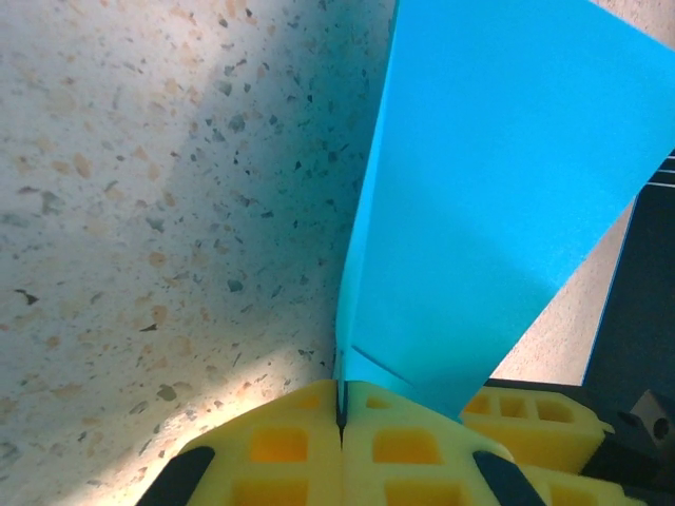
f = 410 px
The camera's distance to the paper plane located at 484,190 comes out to 9.3 cm.
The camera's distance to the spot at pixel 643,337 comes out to 52.1 cm.
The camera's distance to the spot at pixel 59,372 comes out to 7.0 cm.
